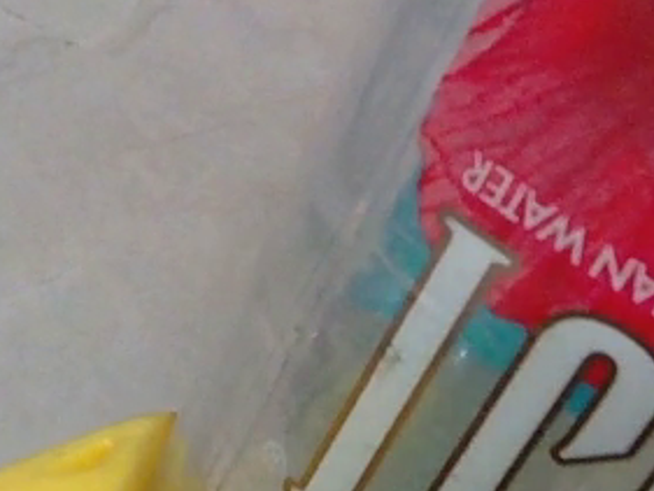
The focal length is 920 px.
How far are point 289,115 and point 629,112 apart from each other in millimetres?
401

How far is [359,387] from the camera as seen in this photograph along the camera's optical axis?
0.067 meters

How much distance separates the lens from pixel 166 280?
0.410m

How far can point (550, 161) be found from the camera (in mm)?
59

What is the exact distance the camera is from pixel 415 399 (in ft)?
0.214

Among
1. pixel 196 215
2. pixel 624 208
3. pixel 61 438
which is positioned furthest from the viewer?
pixel 196 215

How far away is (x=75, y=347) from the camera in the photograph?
1.279 ft

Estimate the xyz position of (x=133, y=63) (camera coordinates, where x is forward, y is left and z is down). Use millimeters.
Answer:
(421, 87, -83)

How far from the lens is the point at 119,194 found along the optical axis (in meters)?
0.408

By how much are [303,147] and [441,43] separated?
391 millimetres

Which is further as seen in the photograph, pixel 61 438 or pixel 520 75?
pixel 61 438

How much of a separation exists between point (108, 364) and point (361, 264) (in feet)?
1.126

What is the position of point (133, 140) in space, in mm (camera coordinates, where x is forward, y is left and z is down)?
(415, 84, -47)

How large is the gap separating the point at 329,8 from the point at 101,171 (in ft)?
0.490

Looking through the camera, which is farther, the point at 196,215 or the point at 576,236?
the point at 196,215

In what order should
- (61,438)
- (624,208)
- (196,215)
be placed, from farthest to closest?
(196,215)
(61,438)
(624,208)

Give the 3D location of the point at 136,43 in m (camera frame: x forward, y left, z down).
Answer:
(0.423, 0.087, -0.093)

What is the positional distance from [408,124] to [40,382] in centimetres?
34.4

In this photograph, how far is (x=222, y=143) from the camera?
0.433m

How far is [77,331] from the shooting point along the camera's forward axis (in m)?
0.391

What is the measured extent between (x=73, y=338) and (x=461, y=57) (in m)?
0.350

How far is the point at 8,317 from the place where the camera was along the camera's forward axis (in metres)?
0.381
